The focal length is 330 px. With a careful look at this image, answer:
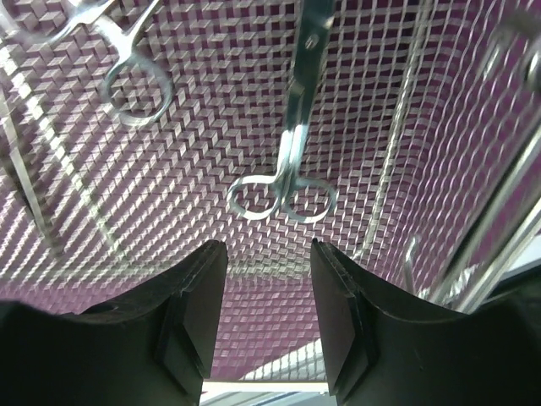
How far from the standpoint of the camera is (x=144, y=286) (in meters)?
0.090

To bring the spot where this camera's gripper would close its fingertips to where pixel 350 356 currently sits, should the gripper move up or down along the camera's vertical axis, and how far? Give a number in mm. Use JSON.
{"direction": "down", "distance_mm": 19}

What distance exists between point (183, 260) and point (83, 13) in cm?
8.9

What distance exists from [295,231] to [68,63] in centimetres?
12.9

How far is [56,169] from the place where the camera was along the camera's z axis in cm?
15.6

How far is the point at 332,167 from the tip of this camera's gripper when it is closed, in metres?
0.048

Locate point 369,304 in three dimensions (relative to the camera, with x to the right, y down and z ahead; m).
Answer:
(0.023, 0.023, 0.075)

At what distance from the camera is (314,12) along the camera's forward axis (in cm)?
10.9

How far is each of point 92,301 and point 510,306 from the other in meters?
0.257

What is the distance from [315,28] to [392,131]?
0.055 m

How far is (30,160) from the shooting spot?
15.2 centimetres

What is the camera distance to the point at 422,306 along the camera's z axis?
7.3cm

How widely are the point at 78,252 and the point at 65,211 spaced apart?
0.036 metres

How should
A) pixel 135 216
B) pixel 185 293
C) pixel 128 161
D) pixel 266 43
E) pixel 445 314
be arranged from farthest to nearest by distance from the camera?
1. pixel 135 216
2. pixel 128 161
3. pixel 266 43
4. pixel 185 293
5. pixel 445 314

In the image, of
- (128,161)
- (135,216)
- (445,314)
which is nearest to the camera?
(445,314)

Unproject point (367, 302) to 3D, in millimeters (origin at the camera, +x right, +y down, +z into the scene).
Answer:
(23, 23, 77)

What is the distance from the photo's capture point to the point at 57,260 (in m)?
0.205

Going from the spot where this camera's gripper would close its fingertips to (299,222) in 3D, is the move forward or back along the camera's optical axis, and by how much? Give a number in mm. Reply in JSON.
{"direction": "forward", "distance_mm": 31}

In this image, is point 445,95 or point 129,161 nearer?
point 445,95

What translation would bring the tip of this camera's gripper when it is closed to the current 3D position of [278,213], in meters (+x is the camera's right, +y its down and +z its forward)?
(0.008, -0.013, 0.027)

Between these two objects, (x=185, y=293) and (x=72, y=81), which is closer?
(x=185, y=293)

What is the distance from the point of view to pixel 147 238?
0.627 ft

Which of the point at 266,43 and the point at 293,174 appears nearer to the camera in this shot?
the point at 266,43

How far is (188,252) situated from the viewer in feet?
0.655

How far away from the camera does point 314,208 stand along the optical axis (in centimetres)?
17.4

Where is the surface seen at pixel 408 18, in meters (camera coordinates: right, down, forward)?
(0.047, -0.062, 0.111)

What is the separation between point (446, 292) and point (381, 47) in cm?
9.3
